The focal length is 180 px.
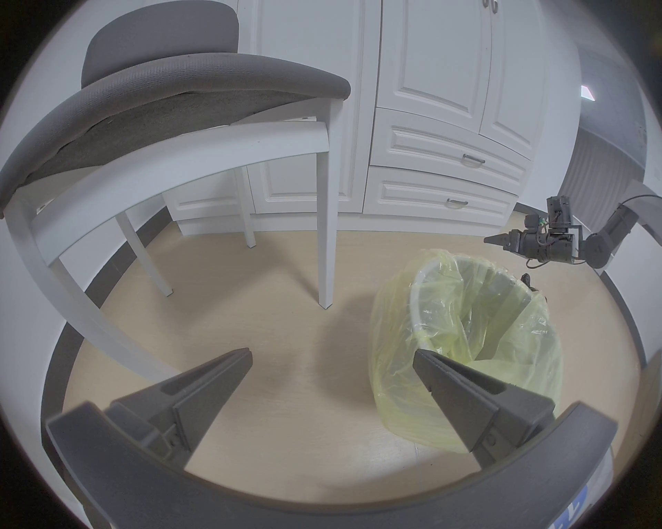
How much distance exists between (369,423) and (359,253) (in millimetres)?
490

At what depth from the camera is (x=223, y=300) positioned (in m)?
0.444

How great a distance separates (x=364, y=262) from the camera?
576 mm

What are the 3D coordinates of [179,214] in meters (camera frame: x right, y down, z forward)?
(-0.625, -0.212, 0.590)

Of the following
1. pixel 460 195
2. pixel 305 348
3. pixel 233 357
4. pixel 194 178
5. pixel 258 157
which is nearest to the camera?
pixel 233 357

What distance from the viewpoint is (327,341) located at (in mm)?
377

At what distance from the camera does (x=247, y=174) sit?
20.75 inches

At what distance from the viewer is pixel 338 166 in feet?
0.763

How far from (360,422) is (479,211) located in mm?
907

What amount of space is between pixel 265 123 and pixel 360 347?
1.347 feet

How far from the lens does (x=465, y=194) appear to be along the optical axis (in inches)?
23.44

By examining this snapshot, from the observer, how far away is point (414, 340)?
0.482ft

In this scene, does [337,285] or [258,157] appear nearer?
[258,157]

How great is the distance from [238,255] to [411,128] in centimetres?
70.9

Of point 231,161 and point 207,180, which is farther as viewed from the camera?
point 207,180

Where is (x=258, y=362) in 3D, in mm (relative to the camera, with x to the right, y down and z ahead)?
(-152, 202, 332)

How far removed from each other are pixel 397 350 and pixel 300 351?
10.04 inches

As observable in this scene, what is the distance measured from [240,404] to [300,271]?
37.7 centimetres

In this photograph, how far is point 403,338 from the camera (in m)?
0.158

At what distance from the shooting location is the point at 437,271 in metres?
0.206

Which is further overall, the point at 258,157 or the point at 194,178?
the point at 258,157

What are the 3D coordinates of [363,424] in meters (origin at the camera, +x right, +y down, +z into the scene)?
(0.059, 0.286, 0.252)

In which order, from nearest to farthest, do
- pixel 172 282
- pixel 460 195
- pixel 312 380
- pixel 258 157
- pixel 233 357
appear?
pixel 233 357 < pixel 258 157 < pixel 312 380 < pixel 172 282 < pixel 460 195
